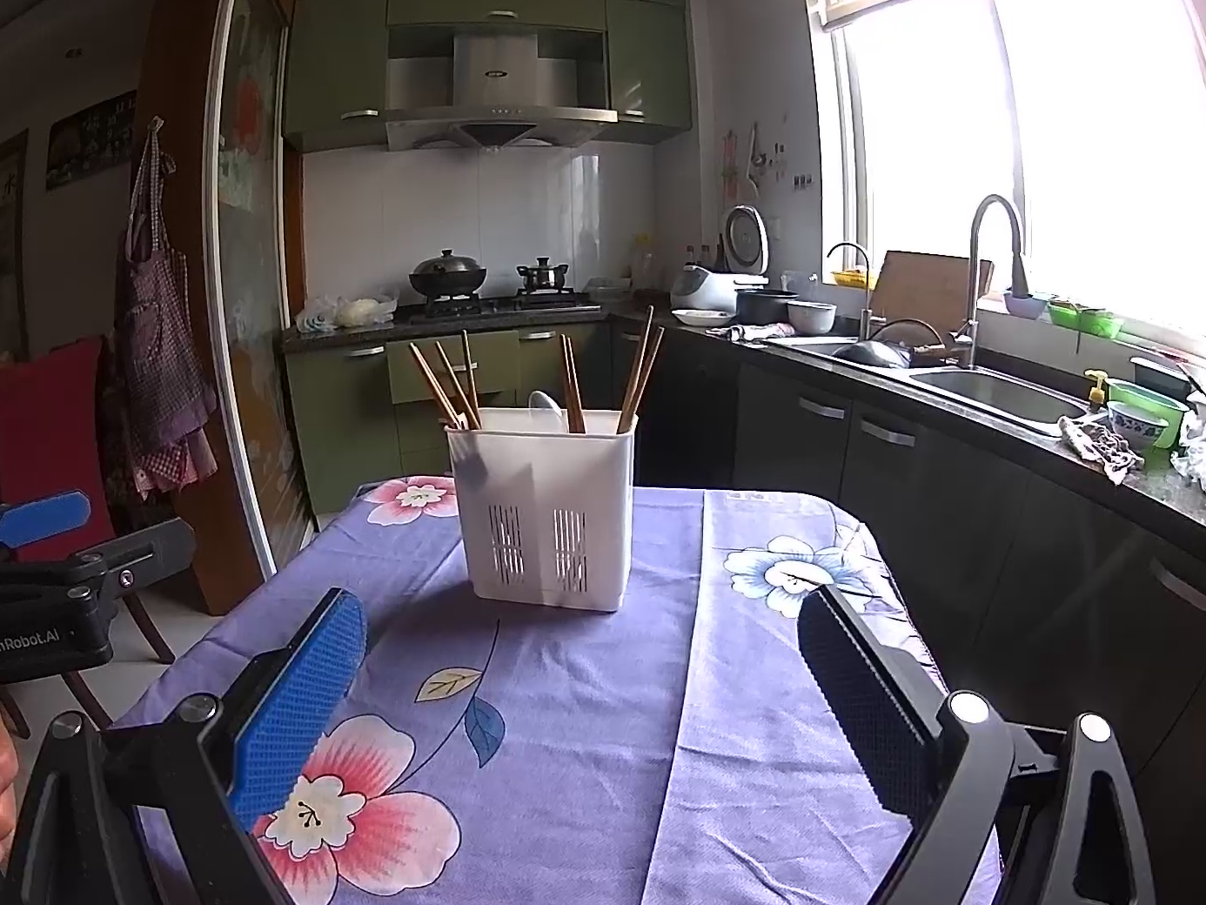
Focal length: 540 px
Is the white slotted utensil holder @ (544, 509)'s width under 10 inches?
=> Yes.
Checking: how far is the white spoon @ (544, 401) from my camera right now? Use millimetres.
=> Its depth is about 453 millimetres.
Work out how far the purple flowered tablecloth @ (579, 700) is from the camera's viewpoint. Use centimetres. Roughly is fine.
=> Roughly 35 centimetres from the viewpoint.
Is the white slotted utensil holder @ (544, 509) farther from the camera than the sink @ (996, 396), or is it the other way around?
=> That would be the sink.
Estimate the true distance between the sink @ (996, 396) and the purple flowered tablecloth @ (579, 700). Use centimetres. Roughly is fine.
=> Approximately 117 centimetres.
